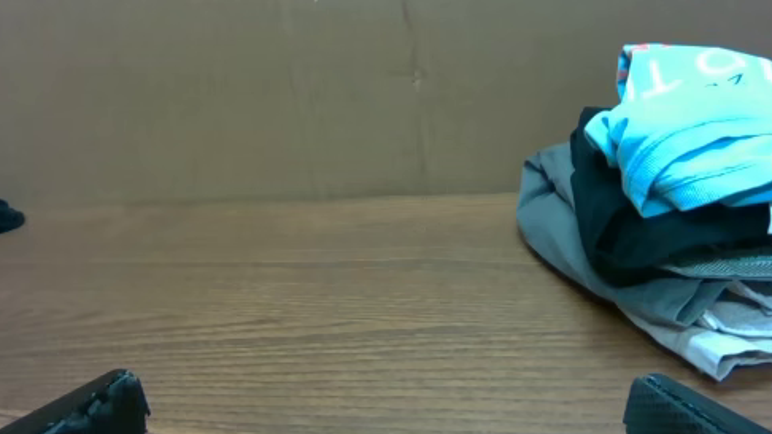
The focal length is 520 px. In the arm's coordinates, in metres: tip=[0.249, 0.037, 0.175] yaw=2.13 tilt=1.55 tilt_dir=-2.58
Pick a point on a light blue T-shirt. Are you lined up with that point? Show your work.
Light blue T-shirt: pixel (729, 131)
Where the gripper would land if it went straight down: below the image
Offset right in the image: about 0.210 m
Offset up in the image: about 0.243 m
Image right, in the arm's axes = (cos(yaw), sin(yaw)) = (cos(2.13), sin(2.13)) = (-0.531, 0.848)
Image up, in the arm's axes = (-sin(yaw), cos(yaw)) = (-0.848, -0.531)
Move = offset right * image right + offset up * image up = 0.210 * (-0.531, 0.848) + 0.243 * (-0.848, -0.531) = (-0.318, 0.049) m
Target = tip + move = (0.249, 0.037) + (-0.318, 0.049) = (-0.069, 0.086) m
Length of the move = sqrt((-0.318)^2 + 0.049^2) = 0.322 m
Lined up (within 0.02 m)? 0.322 >= 0.02, so no
